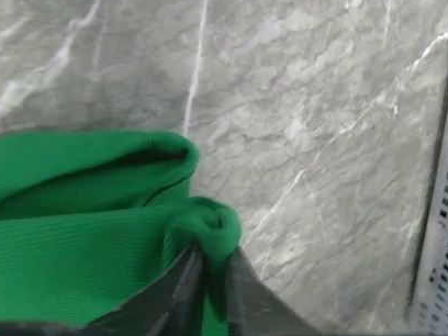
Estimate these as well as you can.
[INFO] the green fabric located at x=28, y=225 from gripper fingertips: 3 inches
